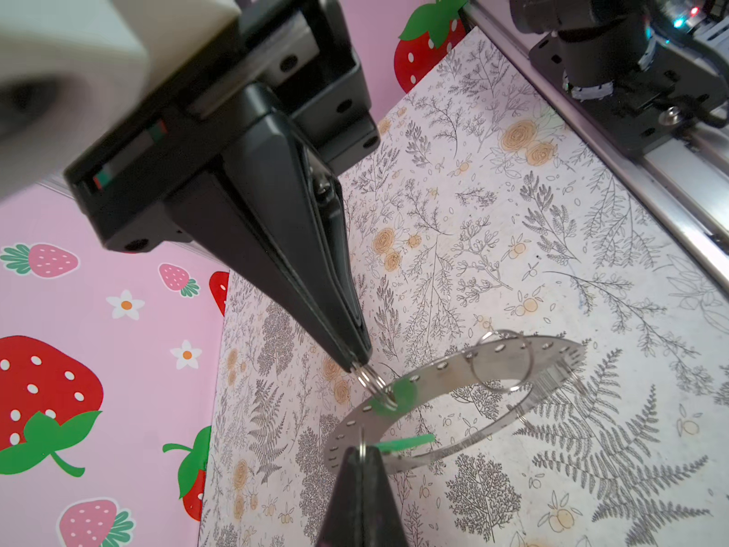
**Question:** How far would I have to move to get from pixel (153, 501) to pixel (587, 502) in a straight line in cm? Number only.
**Answer:** 62.3

**Question:** Can you tell me which is farther away, pixel (195, 215) or pixel (38, 244)?
**Answer:** pixel (38, 244)

**Question:** Please determine how far apart pixel (38, 244) and pixel (535, 441) are. Answer in cm. Number only.
**Answer:** 81.0

**Question:** depth from camera for pixel (470, 310)
Answer in cm. Number only.
**Answer:** 32.2

